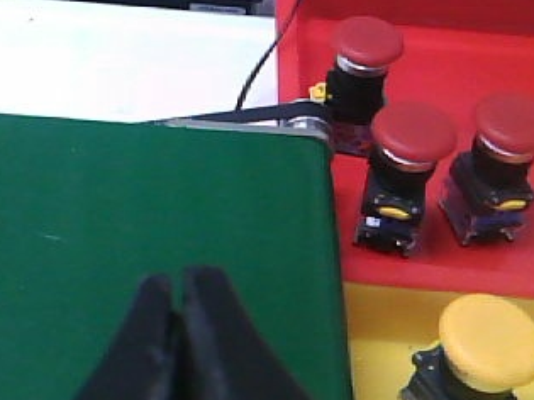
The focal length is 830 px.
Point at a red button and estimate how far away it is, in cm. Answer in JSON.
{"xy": [417, 133], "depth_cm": 38.2}
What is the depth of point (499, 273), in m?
0.384
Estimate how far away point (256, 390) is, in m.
0.081
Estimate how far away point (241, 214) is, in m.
0.355
